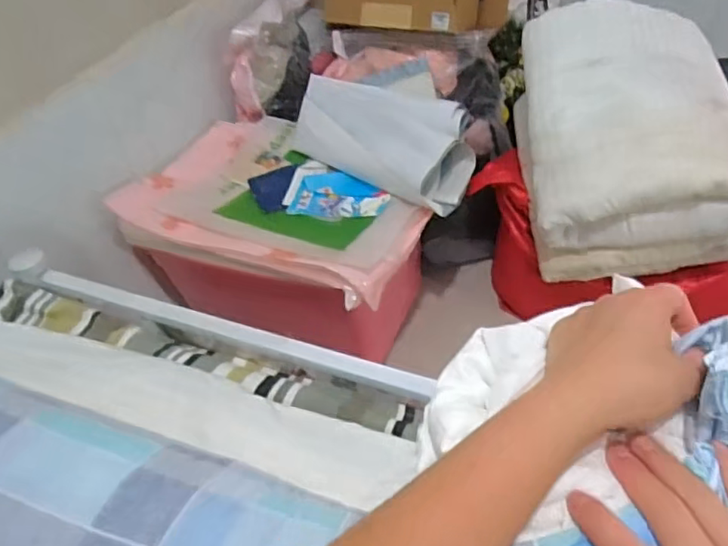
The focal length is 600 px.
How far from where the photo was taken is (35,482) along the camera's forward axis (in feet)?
1.872

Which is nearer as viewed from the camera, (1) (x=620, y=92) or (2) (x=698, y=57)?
(1) (x=620, y=92)

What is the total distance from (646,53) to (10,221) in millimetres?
1125

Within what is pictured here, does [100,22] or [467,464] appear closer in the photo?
[467,464]

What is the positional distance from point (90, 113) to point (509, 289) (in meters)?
0.922

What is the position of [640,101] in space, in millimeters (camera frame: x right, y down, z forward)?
(463, -287, 962)

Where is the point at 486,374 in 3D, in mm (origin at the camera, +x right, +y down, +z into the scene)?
(83, 68, 400)

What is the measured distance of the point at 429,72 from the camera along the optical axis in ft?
3.980

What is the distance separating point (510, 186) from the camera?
118.3cm

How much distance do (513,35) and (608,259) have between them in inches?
25.28

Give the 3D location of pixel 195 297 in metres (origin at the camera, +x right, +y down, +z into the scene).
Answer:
(-0.355, 0.052, 1.334)

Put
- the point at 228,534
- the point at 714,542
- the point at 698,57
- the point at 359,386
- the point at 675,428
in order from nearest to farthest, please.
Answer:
the point at 714,542
the point at 675,428
the point at 228,534
the point at 359,386
the point at 698,57

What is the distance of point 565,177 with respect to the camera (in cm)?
98.5

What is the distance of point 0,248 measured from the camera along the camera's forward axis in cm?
106.7

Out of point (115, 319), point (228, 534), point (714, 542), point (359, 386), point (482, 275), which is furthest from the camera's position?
point (482, 275)

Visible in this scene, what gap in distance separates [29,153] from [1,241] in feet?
0.499

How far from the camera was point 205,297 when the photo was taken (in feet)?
4.358

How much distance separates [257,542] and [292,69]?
1104 mm

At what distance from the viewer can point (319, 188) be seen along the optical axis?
4.012ft

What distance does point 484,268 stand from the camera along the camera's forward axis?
4.808 feet

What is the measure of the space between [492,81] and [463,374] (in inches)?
42.73

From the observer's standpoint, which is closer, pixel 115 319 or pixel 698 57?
pixel 115 319

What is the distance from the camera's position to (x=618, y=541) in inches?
12.05
